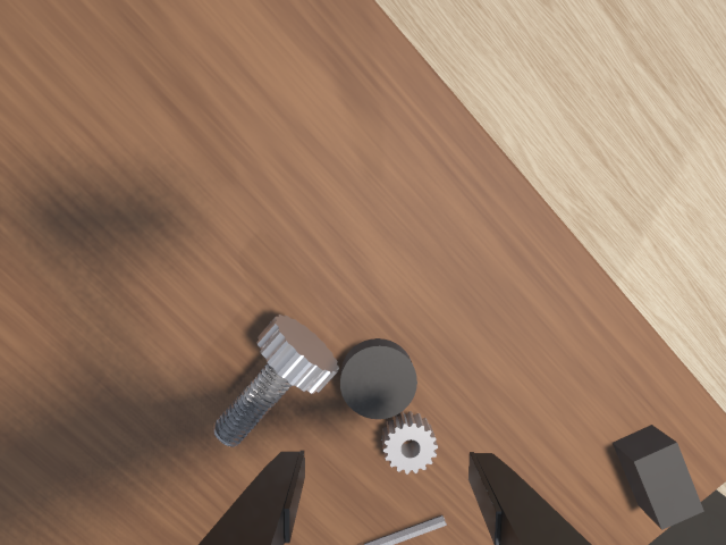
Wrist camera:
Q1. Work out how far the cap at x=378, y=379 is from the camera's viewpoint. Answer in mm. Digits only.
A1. 250

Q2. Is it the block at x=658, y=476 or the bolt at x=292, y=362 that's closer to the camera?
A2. bolt

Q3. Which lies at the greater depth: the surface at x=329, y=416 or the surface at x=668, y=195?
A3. surface at x=668, y=195

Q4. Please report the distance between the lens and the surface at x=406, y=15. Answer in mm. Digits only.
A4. 826

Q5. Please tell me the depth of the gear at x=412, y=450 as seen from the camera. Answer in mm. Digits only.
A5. 265

